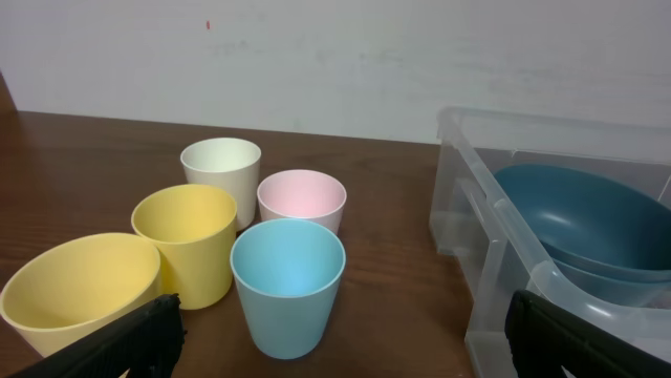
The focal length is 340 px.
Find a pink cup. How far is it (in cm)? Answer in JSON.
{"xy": [299, 193], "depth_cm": 36.9}
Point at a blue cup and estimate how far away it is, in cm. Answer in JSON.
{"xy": [287, 252], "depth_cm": 27.8}
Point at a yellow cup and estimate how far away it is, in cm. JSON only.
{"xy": [182, 218], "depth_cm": 31.3}
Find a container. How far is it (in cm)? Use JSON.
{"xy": [501, 131], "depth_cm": 36.3}
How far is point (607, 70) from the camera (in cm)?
53.5
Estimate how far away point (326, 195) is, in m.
0.361
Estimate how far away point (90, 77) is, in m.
0.562
